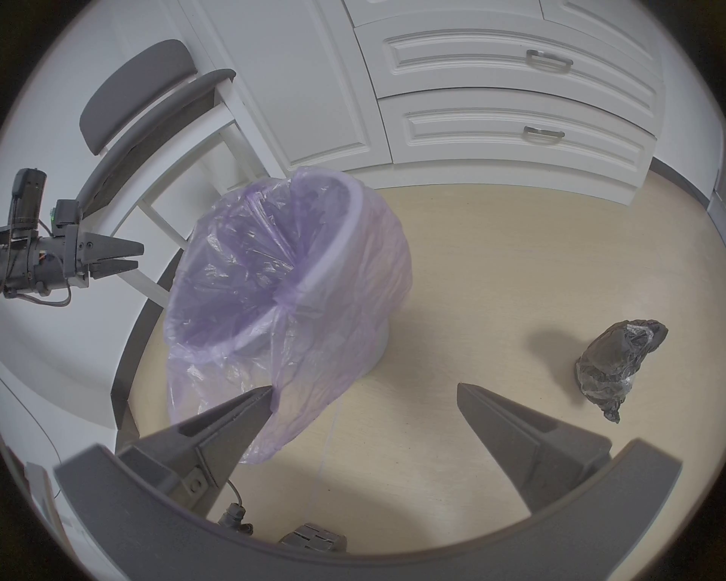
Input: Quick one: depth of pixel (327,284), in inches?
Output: Looks like 4.4 in.
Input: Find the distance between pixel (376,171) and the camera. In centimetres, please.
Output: It's 53.8 cm away.
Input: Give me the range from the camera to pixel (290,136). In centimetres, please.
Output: Around 47.4 cm.
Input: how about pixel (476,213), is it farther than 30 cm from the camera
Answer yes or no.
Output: yes
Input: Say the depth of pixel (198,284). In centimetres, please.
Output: Its depth is about 17.0 cm.
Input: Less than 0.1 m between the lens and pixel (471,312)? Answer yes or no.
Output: no
